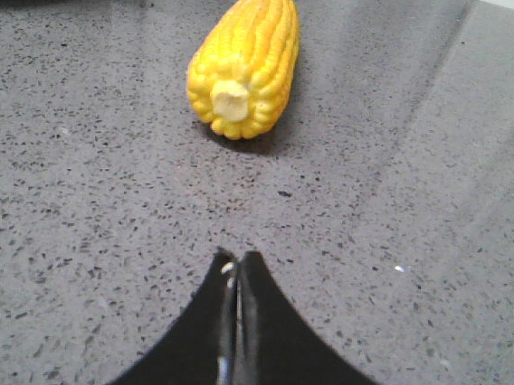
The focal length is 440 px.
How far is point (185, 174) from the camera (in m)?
0.197
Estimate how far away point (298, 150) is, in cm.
23.0
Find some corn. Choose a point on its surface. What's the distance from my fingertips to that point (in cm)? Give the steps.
Where the fingertips would meet: pixel (243, 281), depth ≈ 11.7 cm
Corn: pixel (240, 73), depth ≈ 19.6 cm
Ahead = object depth − fingertip depth = 19.6 − 11.7 = 7.9 cm
Right of the fingertips ≈ -0.1 cm
Down from the fingertips ≈ -7.1 cm
Distance = √(ahead² + right² + down²) = √(7.9² + (-0.1)² + (-7.1)²) = 10.6 cm
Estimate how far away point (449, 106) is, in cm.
30.9
